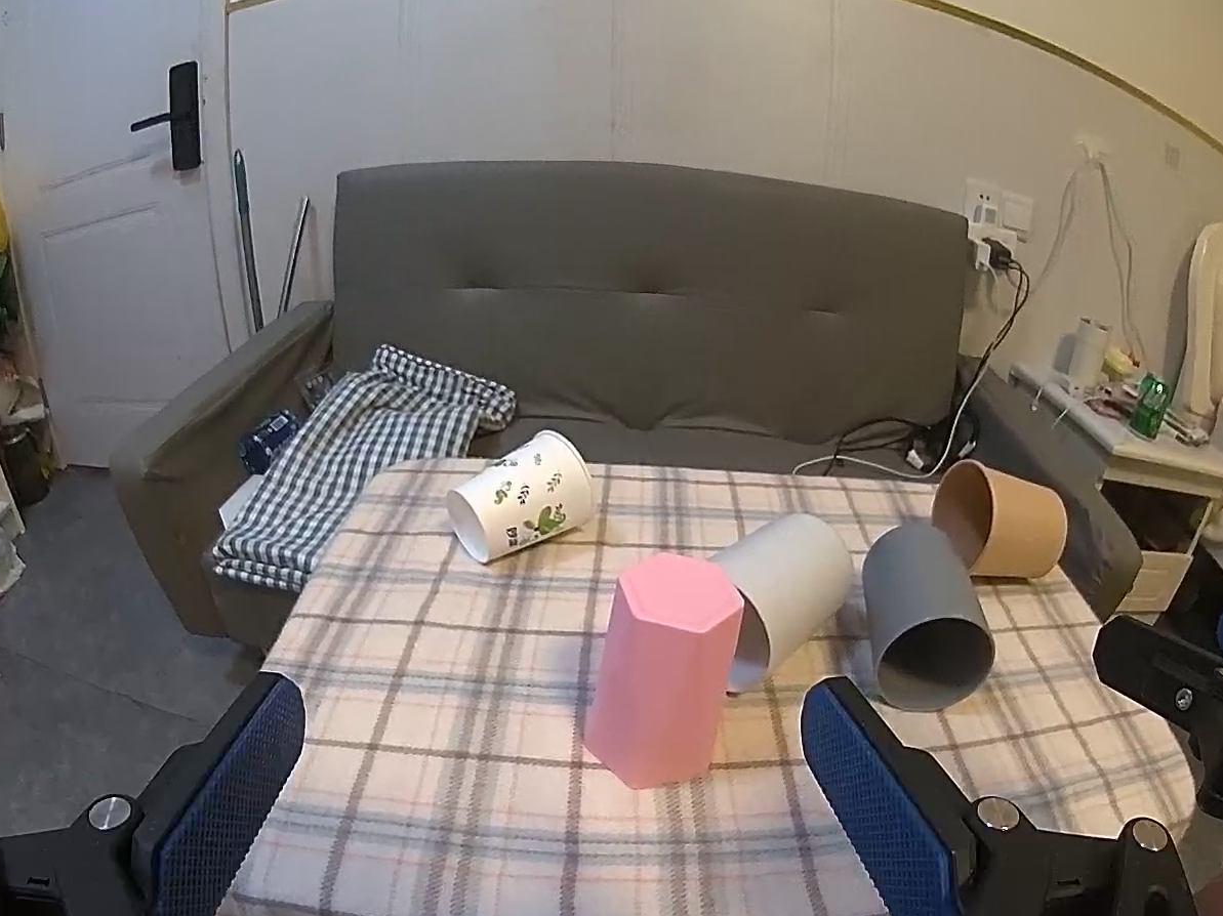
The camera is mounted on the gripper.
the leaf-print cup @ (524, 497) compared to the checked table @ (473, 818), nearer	The checked table
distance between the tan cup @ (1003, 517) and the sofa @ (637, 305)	76.8 cm
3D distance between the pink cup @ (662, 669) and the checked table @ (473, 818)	11.1 cm
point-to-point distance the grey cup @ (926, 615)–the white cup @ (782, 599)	8.0 cm
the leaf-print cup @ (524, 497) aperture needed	6.1 cm
